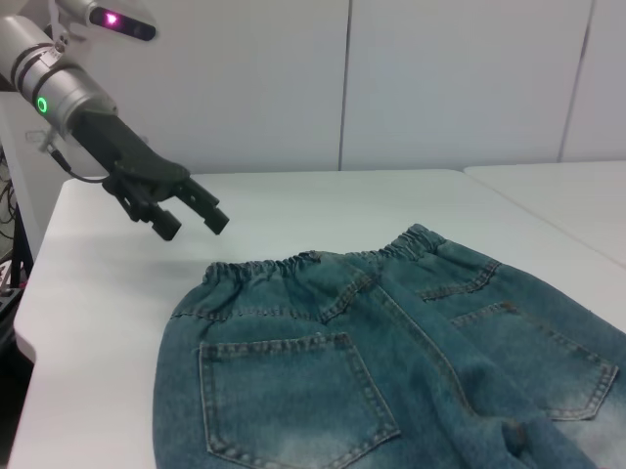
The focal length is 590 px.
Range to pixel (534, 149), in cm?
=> 97 cm
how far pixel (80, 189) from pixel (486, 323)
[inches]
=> 22 in
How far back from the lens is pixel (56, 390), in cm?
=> 40 cm
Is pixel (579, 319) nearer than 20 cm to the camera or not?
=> No
